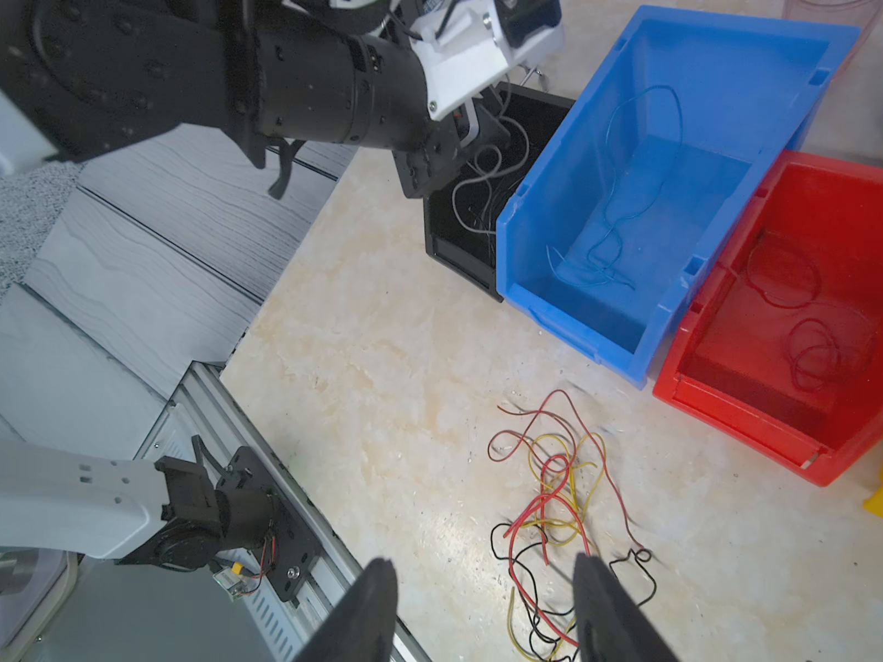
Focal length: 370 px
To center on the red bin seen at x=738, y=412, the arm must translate right.
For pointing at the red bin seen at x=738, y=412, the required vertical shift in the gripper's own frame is down.
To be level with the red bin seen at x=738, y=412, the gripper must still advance 0.16 meters.
